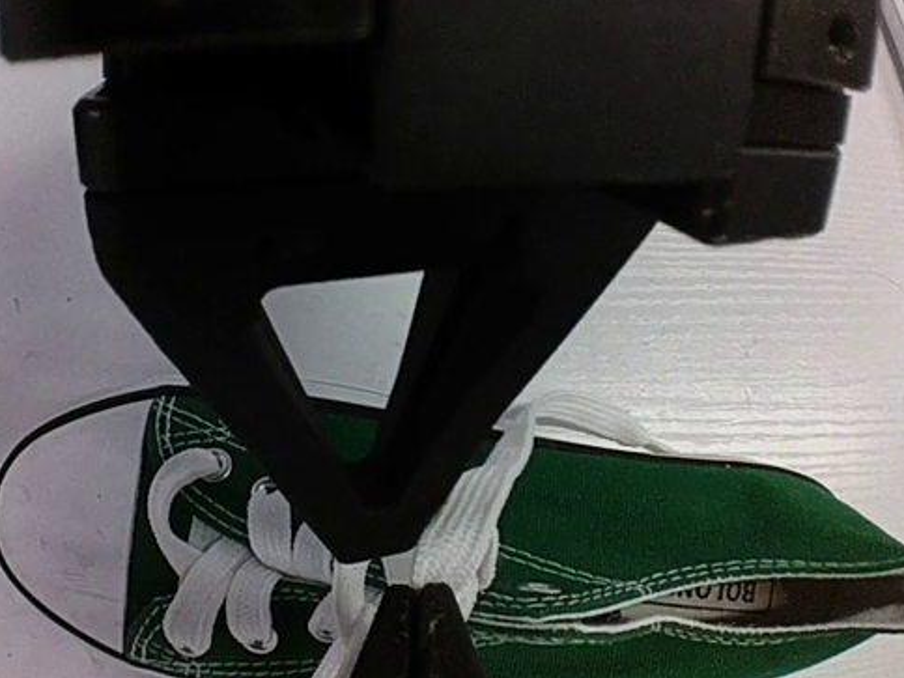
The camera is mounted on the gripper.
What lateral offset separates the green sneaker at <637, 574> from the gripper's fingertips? right by 0.049 metres
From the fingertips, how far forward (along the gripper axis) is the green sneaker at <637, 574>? 0.027 metres
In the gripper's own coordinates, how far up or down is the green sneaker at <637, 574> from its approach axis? down by 0.030 metres
